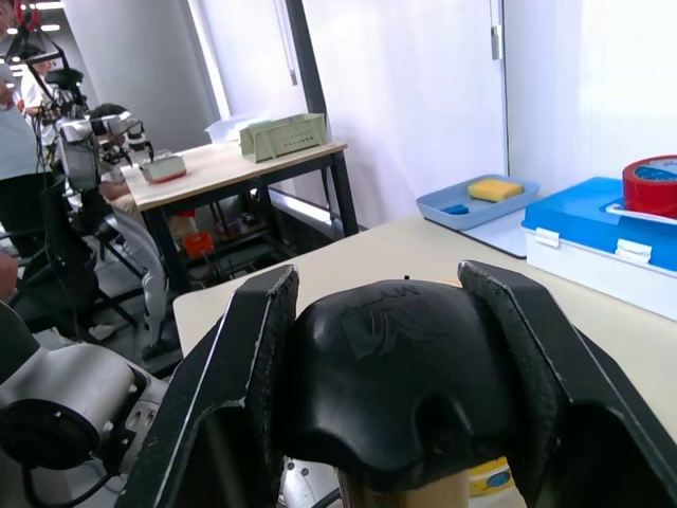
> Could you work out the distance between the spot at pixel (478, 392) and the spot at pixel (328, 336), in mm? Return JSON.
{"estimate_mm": 26}
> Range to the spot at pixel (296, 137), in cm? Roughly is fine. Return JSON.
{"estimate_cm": 161}
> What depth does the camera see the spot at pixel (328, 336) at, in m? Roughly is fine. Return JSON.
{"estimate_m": 0.07}
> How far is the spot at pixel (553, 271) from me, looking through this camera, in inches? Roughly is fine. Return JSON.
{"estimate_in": 24}
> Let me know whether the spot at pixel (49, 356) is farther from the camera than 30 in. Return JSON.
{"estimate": false}
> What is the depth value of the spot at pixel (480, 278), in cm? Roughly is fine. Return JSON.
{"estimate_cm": 8}
